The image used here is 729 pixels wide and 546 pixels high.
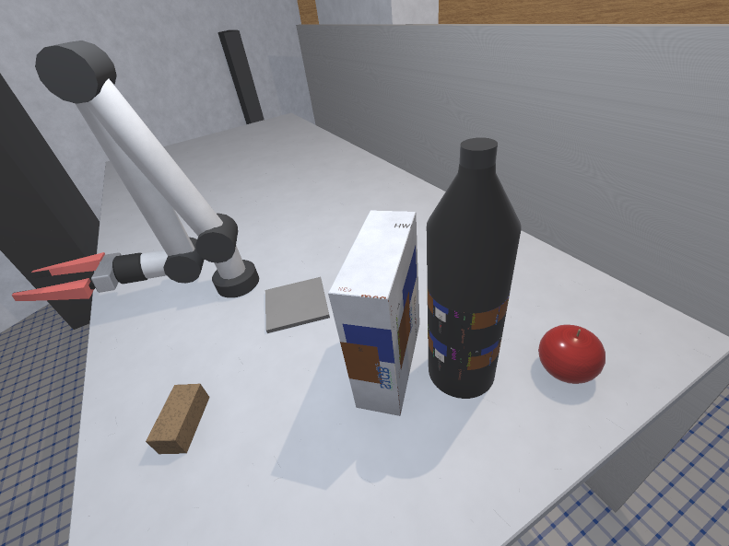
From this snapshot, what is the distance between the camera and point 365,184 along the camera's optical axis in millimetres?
988

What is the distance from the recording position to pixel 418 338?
544mm

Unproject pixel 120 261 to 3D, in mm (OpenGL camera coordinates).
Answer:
(-432, 19, -635)

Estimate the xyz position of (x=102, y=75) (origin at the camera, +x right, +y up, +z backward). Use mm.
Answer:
(-332, 250, -455)

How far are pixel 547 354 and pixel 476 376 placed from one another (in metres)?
0.10

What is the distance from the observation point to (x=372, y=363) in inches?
15.48

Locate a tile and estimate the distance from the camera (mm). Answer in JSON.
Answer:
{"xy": [295, 305], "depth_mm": 624}

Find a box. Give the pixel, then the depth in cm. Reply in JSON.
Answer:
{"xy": [179, 419], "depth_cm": 44.5}

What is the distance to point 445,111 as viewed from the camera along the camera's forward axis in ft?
3.12

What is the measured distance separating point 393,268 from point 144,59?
2646 millimetres

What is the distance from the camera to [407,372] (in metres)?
0.48

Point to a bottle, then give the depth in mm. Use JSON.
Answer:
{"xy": [469, 273], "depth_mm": 331}

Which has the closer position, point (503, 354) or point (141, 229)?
point (503, 354)

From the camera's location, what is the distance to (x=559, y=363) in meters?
0.43

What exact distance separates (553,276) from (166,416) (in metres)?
0.62

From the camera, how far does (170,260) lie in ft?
2.11

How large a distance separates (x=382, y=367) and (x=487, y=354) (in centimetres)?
12.2

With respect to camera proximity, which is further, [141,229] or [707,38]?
[141,229]

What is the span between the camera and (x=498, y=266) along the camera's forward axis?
1.075 feet

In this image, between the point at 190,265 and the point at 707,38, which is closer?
the point at 707,38
